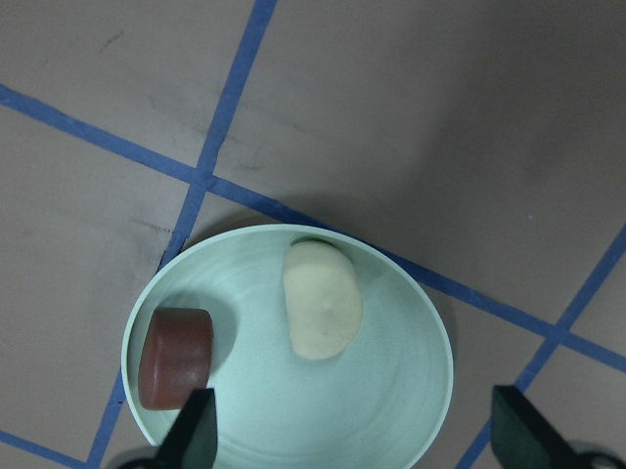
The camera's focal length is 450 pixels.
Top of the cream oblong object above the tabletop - 1.6 in
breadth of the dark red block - 1.5 in
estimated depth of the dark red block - 9.8 in
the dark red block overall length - 2.2 in
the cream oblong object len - 2.5 in
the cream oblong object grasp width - 1.5 in
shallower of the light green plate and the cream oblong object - The cream oblong object
